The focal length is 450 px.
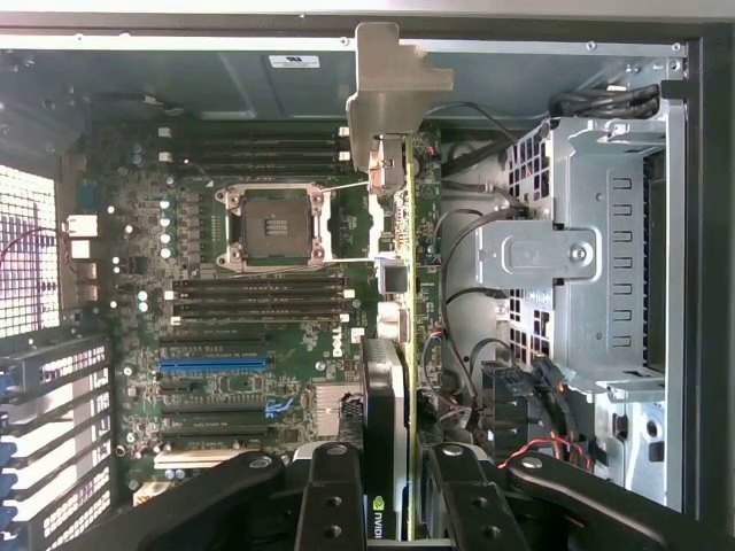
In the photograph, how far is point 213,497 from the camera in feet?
0.282

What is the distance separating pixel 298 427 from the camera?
395mm

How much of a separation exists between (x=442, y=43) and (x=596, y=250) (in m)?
0.182

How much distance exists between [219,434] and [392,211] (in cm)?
24.1

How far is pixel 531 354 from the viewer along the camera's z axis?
36.2cm

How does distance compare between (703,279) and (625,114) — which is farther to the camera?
(625,114)

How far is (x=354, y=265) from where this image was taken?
393 millimetres

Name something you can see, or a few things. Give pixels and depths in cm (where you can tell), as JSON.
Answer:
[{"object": "motherboard", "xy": [230, 310], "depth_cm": 38.6}, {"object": "bare processor socket", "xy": [276, 224], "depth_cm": 38.7}, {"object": "gpu", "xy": [396, 299]}, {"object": "silvery bracket", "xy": [385, 92]}]

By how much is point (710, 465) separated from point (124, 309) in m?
0.433

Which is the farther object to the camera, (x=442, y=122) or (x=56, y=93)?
(x=442, y=122)

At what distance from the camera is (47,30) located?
0.768 ft

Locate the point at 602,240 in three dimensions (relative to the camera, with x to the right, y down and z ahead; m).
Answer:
(0.170, -0.029, 0.323)

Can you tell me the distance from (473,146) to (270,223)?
196 mm

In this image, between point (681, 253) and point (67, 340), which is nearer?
point (681, 253)

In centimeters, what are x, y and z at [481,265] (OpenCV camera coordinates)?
(8.1, -1.1, 31.9)

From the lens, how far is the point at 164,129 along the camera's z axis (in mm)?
365

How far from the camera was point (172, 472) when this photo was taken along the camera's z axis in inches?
15.20

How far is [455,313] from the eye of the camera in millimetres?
409
